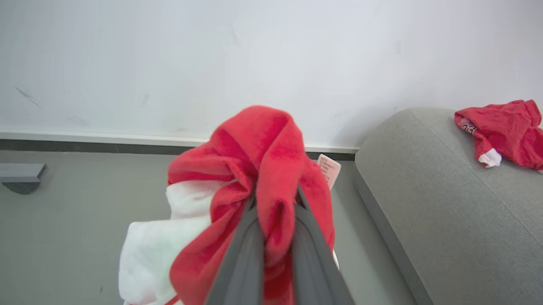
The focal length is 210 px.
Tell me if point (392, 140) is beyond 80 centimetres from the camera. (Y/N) N
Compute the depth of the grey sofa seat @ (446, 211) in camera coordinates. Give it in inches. It's roughly 16.1 inches from the lens.
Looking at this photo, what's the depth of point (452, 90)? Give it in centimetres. Estimated at 69.0 centimetres.
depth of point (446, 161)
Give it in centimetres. About 42.9 centimetres from the camera.
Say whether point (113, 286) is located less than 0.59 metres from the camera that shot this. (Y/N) Y
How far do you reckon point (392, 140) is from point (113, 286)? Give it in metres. roughly 0.720 metres
